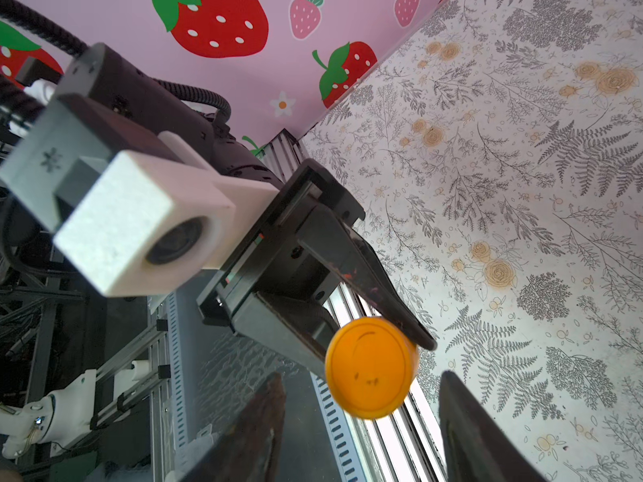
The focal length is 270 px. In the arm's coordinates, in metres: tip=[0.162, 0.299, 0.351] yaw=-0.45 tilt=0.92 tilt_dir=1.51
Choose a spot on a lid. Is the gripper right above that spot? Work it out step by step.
Lid: at (370, 367)
Going straight down, the gripper lands at: (364, 389)
Offset right in the image: about 0.002 m
Offset up in the image: about 0.007 m
Image right, in the arm's axes = (cos(yaw), sin(yaw)) = (cos(-0.45), sin(-0.45)) = (0.900, -0.435)
Image up, in the arm's axes = (-sin(yaw), cos(yaw)) = (0.435, 0.900)
Move = offset right * image right + offset up * image up = 0.002 * (0.900, -0.435) + 0.007 * (0.435, 0.900) = (0.005, 0.005) m
New position = tip + move = (0.162, 0.299) + (0.005, 0.005) = (0.167, 0.304) m
Distance to move = sqrt(0.005^2 + 0.005^2) = 0.007 m
Lined up (within 0.02 m)? 0.007 < 0.02, so yes
